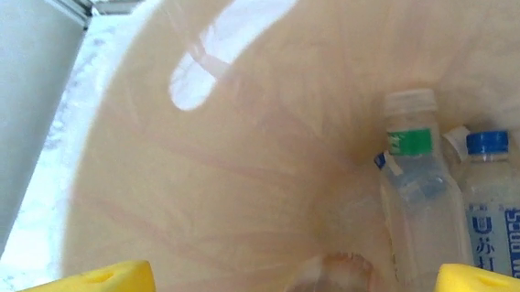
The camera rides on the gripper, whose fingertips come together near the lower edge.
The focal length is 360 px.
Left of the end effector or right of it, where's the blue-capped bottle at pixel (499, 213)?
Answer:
That's right.
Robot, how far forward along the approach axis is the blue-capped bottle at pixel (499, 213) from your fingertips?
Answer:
Roughly 16.7 cm ahead of the tips.
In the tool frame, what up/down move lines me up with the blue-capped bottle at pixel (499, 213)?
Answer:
Move the gripper 9.9 cm down.
